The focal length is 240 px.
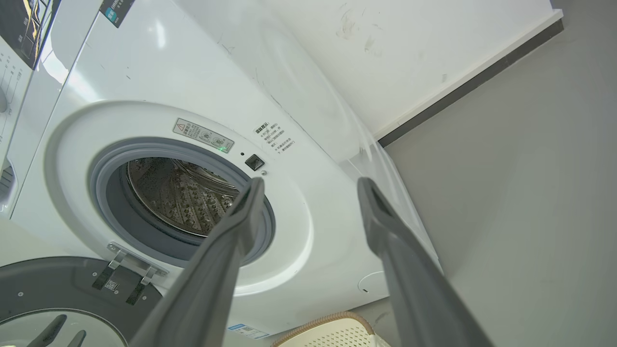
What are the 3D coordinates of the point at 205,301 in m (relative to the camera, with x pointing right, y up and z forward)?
(-0.027, -0.035, 0.062)

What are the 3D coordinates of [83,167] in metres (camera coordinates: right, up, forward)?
(-0.375, 0.004, 0.386)

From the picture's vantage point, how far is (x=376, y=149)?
30.30 inches

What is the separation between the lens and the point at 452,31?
741mm

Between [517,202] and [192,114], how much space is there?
672 mm

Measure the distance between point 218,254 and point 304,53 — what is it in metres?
0.704

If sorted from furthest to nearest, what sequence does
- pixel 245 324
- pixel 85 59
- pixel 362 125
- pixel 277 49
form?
pixel 362 125 > pixel 245 324 > pixel 277 49 > pixel 85 59

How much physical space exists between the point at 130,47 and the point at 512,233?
719 mm

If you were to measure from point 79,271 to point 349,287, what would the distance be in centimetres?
55.9

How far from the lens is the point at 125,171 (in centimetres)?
47.2

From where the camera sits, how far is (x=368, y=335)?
409mm

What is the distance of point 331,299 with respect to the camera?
0.567 meters

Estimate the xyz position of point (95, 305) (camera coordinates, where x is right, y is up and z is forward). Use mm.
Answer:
(-428, -274, 458)

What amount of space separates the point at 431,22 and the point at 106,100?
2.843 ft

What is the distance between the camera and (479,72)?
2.605ft

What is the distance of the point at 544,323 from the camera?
1.195 feet

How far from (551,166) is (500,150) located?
12.5cm

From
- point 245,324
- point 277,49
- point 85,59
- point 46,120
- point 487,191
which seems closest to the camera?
point 85,59

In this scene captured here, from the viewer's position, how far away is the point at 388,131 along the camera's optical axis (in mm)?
952

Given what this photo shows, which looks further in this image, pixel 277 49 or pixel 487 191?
pixel 487 191

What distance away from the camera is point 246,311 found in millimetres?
621

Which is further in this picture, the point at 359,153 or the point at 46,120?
the point at 359,153
